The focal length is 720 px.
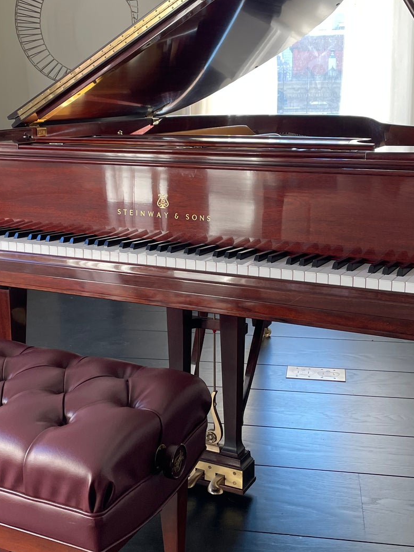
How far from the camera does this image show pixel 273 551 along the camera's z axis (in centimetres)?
178

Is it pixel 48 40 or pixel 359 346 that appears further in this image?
pixel 48 40

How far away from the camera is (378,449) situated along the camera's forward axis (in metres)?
2.25

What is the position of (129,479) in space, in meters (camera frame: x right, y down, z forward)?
(-0.13, 0.34, 1.20)

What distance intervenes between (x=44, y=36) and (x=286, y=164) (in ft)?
11.5

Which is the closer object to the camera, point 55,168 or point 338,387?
point 55,168

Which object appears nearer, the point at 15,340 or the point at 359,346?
the point at 15,340

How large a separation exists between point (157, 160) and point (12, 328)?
0.73m

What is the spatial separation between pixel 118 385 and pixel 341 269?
53 centimetres

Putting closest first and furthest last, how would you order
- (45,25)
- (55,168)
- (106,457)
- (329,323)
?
(106,457)
(329,323)
(55,168)
(45,25)

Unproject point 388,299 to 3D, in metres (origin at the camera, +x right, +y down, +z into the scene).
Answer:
(0.37, 0.05, 1.48)

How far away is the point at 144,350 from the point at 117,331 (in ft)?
1.00

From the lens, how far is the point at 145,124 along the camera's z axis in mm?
2612

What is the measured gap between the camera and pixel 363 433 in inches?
92.7

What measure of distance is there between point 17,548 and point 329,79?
12.6 feet

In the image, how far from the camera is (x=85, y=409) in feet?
4.26

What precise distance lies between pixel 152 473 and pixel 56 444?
196mm

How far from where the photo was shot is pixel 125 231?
1.88m

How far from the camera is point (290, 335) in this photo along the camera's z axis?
3.35 meters

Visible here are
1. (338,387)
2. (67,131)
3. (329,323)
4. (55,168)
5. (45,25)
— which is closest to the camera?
(329,323)

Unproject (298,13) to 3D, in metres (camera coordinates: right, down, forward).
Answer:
(0.32, -0.91, 2.47)

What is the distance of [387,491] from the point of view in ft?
6.66

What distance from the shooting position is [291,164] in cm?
164
